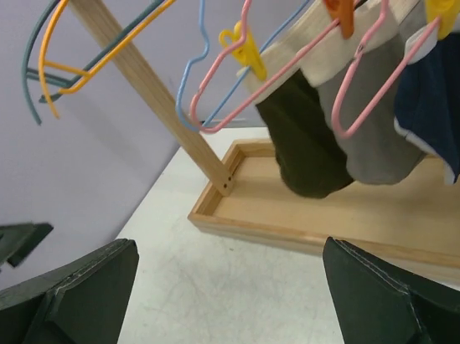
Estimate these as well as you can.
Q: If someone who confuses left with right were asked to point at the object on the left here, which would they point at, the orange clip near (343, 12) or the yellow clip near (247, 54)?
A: The orange clip.
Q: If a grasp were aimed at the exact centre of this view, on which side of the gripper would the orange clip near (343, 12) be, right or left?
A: Right.
